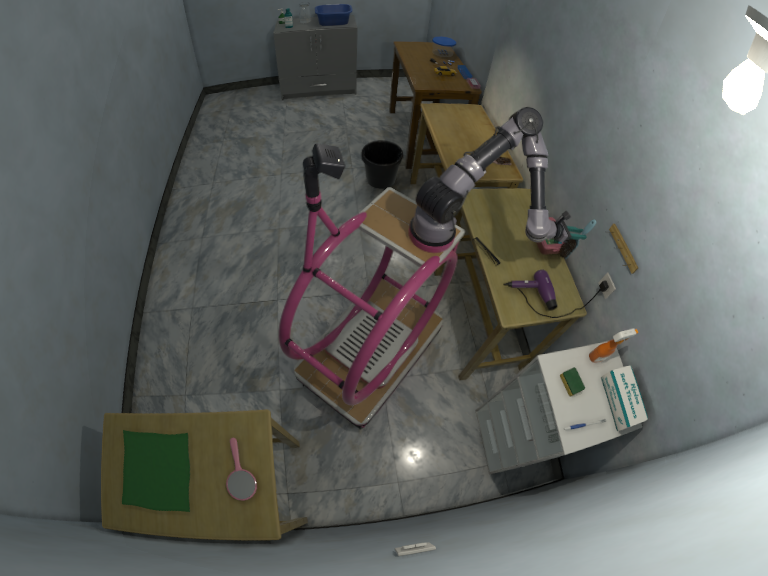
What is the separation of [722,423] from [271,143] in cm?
364.4

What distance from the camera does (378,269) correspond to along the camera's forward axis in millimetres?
2046

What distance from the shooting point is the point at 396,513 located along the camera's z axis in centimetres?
177.3

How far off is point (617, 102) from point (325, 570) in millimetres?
1744

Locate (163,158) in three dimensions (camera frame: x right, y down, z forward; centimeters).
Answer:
(-184.9, -108.6, 270.5)

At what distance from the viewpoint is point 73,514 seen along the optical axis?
1.135m

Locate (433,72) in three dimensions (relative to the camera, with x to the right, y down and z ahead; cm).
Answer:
(38.1, -165.9, 260.0)

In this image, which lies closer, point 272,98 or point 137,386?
point 137,386

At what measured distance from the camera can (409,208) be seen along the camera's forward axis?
4.978ft

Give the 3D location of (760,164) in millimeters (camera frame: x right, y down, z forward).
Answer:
(1017, -334, 630)

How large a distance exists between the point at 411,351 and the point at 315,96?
9.953ft

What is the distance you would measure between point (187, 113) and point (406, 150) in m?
2.238

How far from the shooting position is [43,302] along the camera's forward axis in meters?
1.258

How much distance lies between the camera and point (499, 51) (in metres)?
2.029

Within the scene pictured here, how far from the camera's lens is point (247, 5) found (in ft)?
9.612

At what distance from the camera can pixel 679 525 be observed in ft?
1.047

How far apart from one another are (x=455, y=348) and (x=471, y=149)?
121.4 cm

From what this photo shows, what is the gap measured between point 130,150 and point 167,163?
67.5 centimetres

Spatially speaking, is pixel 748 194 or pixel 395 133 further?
pixel 395 133

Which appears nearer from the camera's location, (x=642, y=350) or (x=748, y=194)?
(x=748, y=194)

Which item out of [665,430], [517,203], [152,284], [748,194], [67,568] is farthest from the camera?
[152,284]

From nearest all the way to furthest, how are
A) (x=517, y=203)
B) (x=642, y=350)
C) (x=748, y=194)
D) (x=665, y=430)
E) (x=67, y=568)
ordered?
(x=67, y=568)
(x=748, y=194)
(x=665, y=430)
(x=642, y=350)
(x=517, y=203)

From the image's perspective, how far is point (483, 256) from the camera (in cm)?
170.6
